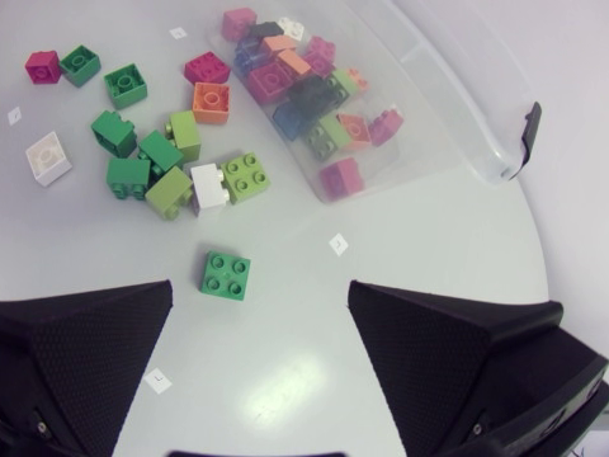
### Does the dark green brick at (227, 274) measure less than 2 centimetres from side to side?
nope

### Tell me the distance from the camera to the dark green brick at (227, 274). Tell me briefly.
Somewhere near 20.5 centimetres.

